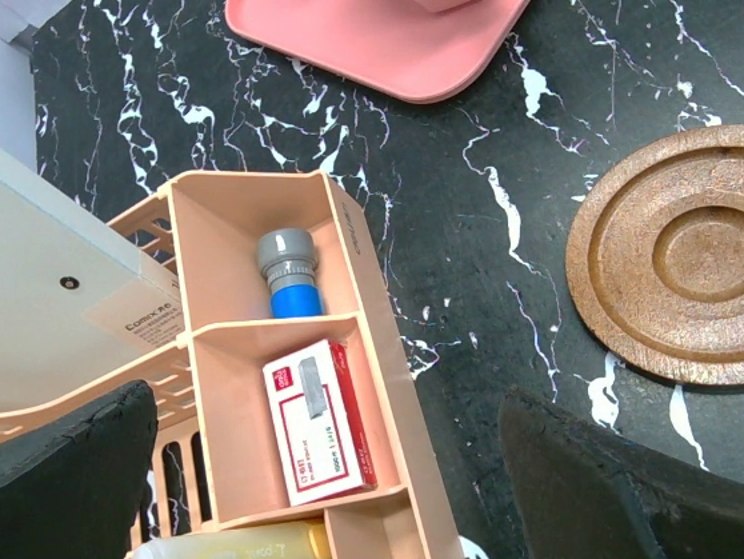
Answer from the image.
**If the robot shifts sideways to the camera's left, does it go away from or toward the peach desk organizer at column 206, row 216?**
toward

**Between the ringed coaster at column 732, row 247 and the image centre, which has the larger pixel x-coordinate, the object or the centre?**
the object

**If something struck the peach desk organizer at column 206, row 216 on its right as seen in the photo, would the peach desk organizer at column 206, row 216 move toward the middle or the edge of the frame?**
the edge

